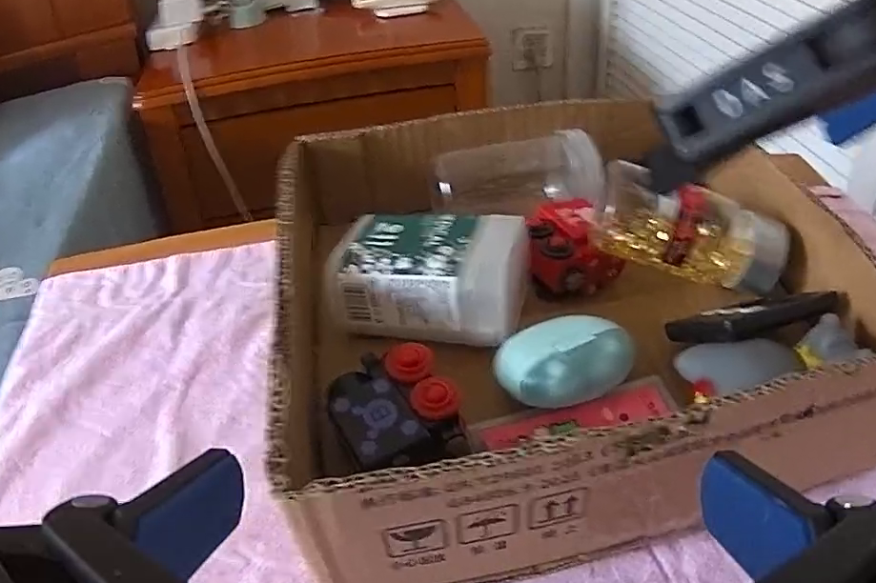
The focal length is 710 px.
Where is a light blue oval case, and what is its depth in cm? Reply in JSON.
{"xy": [567, 360], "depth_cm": 28.2}
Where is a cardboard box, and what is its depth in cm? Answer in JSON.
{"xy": [540, 506], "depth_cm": 22.4}
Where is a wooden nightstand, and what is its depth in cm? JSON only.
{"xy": [339, 68], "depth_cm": 87.4}
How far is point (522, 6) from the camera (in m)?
1.297
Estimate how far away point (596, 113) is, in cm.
41.7
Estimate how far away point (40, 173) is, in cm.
70.9
